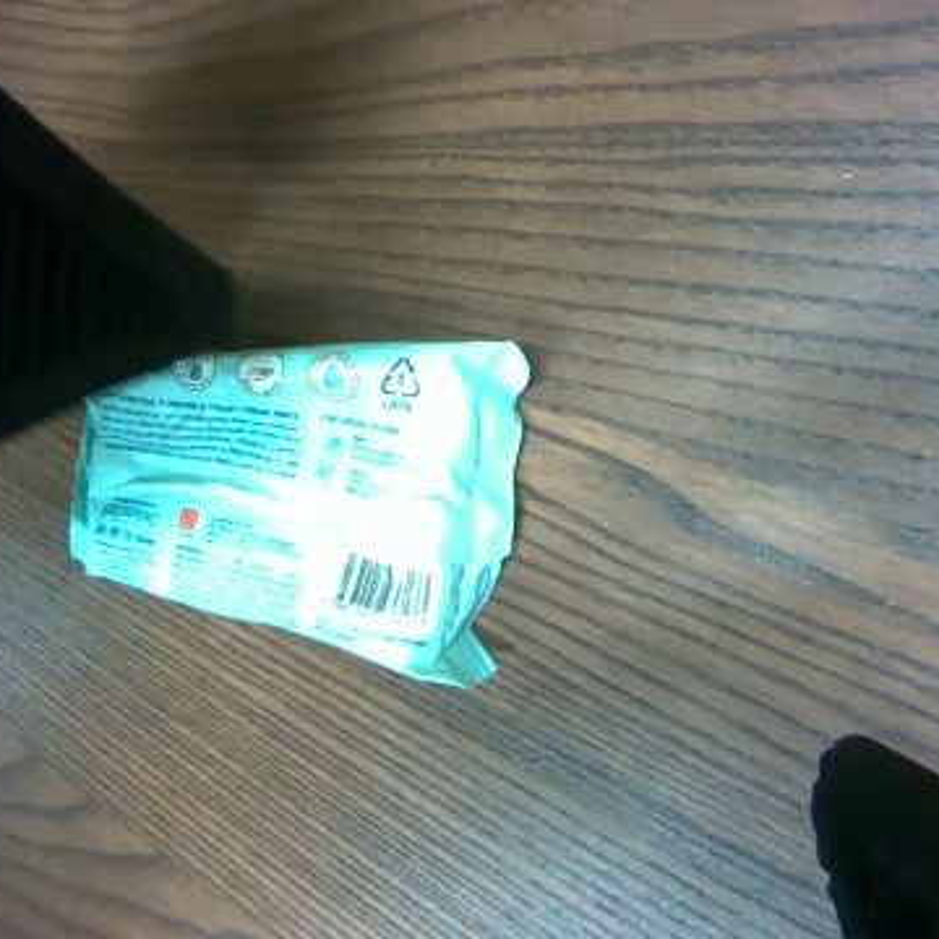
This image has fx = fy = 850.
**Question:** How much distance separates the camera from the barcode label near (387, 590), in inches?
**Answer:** 8.1 in

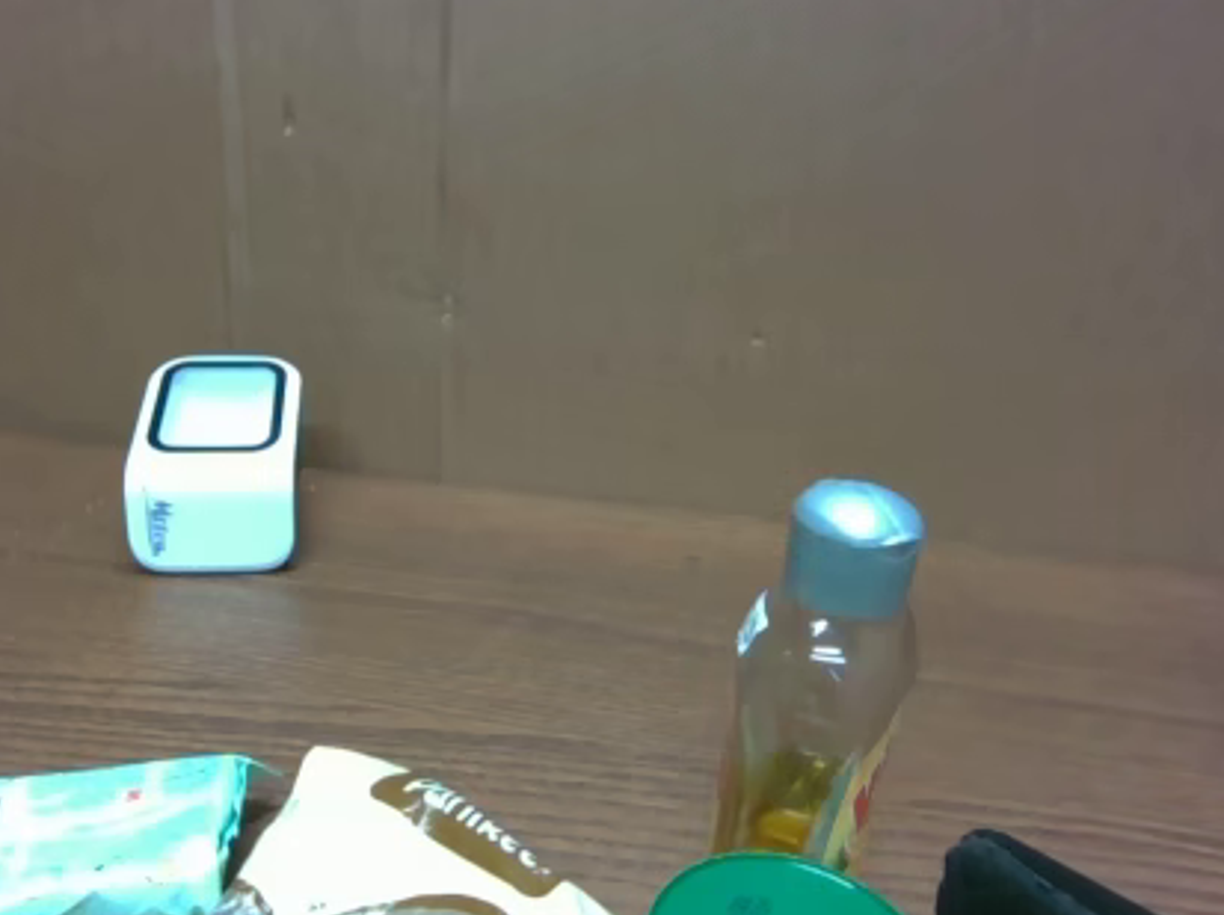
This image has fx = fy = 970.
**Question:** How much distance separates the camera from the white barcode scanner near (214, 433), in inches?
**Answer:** 20.7 in

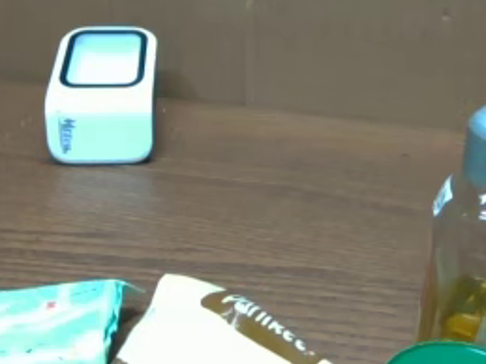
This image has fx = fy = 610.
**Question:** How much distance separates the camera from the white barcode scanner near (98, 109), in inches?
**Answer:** 19.9 in

